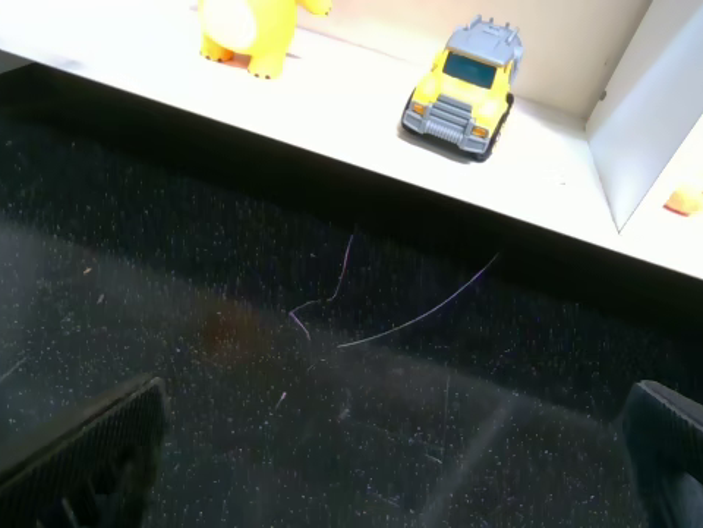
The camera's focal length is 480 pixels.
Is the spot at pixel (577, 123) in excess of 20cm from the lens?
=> Yes
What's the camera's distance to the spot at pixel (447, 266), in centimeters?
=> 37.4cm
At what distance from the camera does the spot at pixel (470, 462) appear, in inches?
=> 9.8in
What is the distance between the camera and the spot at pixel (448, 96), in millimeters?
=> 304mm
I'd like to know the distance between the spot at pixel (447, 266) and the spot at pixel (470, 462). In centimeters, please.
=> 16.3cm
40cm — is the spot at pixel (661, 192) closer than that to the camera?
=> Yes
